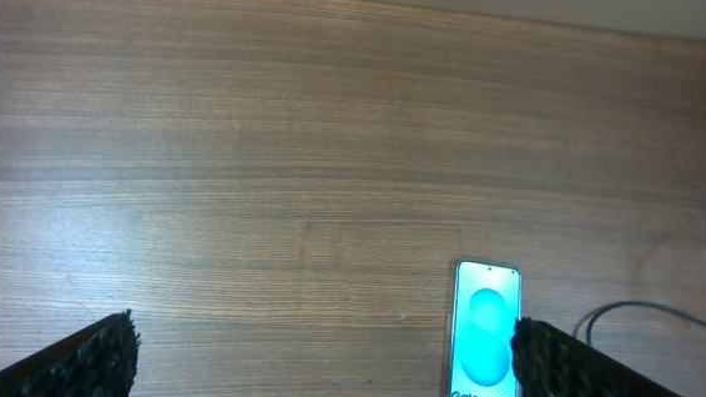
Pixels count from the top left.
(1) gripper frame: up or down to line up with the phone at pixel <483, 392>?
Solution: Down
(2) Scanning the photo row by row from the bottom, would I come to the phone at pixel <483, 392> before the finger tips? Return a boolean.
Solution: True
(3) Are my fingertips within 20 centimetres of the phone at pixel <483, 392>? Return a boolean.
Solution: False
